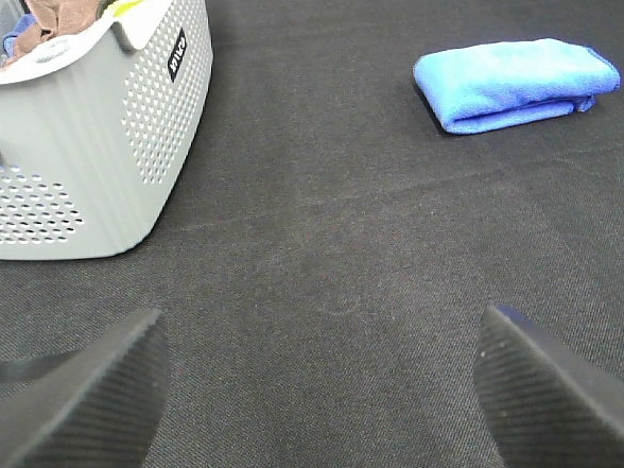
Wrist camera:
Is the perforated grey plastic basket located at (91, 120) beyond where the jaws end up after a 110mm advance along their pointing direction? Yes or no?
yes

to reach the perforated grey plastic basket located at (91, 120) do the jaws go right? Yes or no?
no

